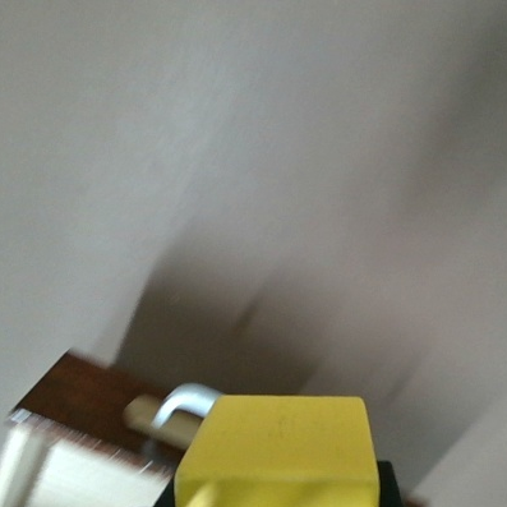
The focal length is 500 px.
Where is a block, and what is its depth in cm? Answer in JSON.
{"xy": [277, 475], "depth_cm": 12.6}
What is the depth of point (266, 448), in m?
0.138
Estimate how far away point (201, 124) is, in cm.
38.7
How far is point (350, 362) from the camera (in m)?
0.490
